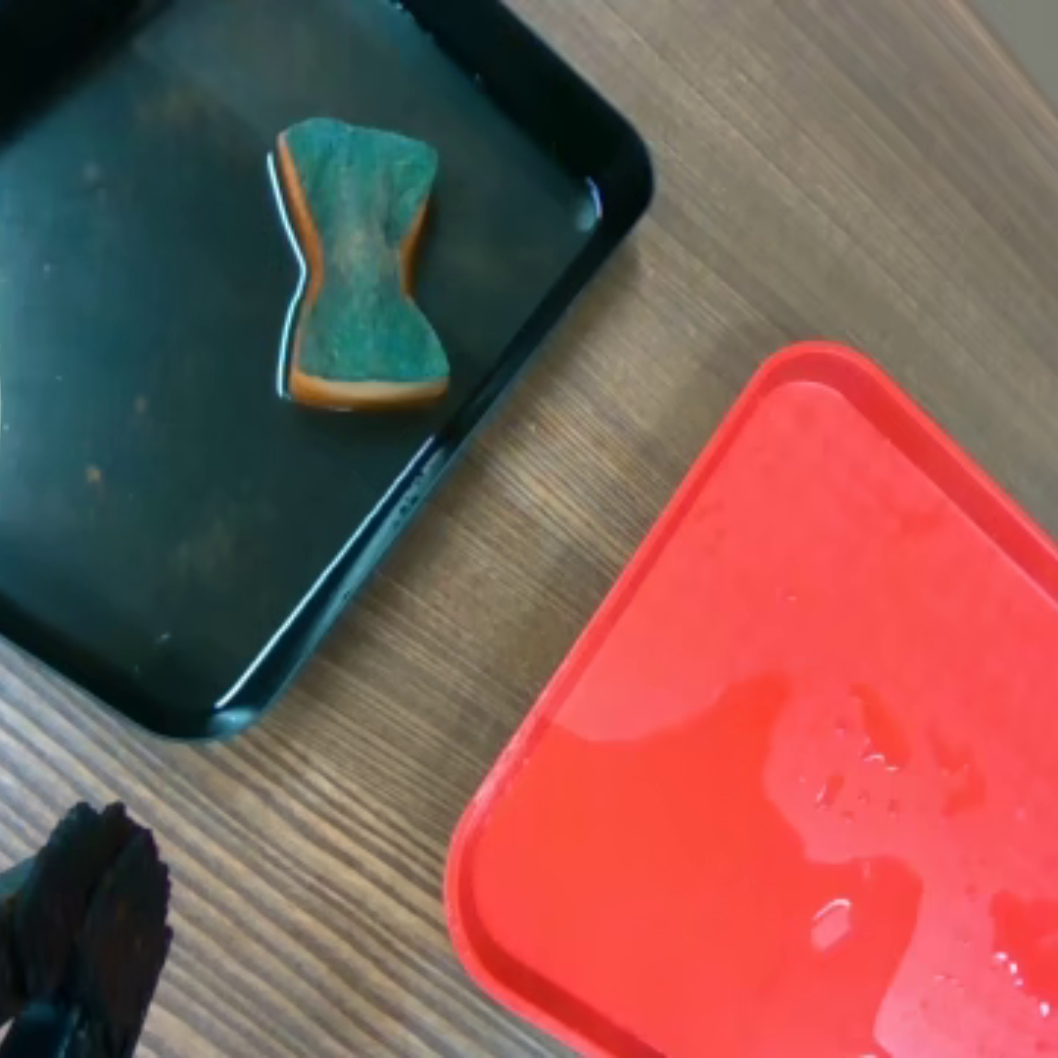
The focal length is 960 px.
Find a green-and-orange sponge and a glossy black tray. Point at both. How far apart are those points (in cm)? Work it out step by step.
Green-and-orange sponge: at (357, 263), depth ~ 31.5 cm
Glossy black tray: at (45, 383), depth ~ 29.8 cm
Offset across the image ~ 10.3 cm
Depth offset = 31.5 - 29.8 = 1.7 cm
Distance = sqrt(offset across the image**2 + depth offset**2) = sqrt(10.3**2 + 1.7**2) = 10.4 cm
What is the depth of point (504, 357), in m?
0.360
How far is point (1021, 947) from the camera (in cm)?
43.6
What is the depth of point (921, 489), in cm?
44.4
